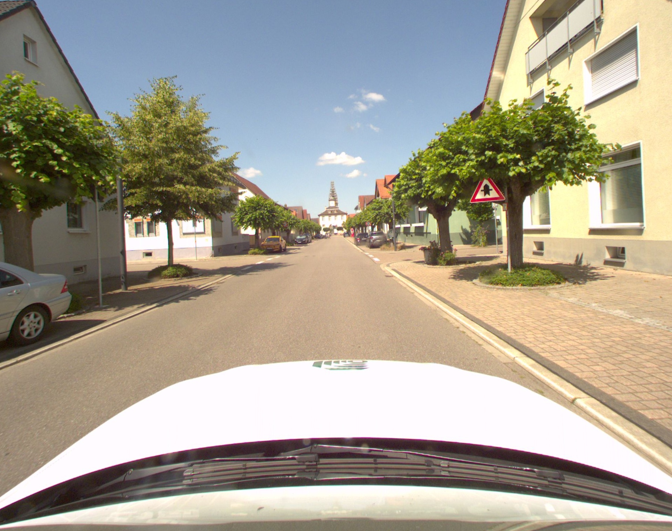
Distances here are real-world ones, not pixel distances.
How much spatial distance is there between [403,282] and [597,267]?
18.1ft

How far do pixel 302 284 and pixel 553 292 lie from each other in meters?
6.41

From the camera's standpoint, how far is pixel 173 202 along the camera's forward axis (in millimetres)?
13417

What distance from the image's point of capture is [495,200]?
8.28 metres

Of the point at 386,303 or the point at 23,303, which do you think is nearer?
the point at 23,303

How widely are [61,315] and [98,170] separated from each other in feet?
11.1

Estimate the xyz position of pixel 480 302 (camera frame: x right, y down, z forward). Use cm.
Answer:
(296, 72, 707)

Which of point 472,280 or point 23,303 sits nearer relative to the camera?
point 23,303

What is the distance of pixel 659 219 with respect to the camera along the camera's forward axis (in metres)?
8.04

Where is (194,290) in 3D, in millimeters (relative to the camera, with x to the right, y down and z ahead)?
(-4417, 725, 10633)

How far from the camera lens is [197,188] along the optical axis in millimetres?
12138

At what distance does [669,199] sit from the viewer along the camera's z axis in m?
7.73

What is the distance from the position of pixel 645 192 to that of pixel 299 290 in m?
9.06

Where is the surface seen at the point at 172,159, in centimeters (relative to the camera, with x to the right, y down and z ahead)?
(-641, -409, 1289)

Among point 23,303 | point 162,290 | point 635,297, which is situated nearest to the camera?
point 23,303

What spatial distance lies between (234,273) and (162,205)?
4033mm

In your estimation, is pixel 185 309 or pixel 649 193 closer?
pixel 185 309

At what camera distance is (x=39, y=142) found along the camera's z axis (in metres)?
6.66

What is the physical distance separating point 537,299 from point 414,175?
789cm

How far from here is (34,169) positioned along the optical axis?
22.8ft

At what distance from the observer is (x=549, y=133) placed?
682 cm

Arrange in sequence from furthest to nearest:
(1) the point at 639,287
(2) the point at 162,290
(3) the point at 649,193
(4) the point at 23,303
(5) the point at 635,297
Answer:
(2) the point at 162,290 → (3) the point at 649,193 → (1) the point at 639,287 → (5) the point at 635,297 → (4) the point at 23,303

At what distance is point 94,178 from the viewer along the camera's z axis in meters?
7.14
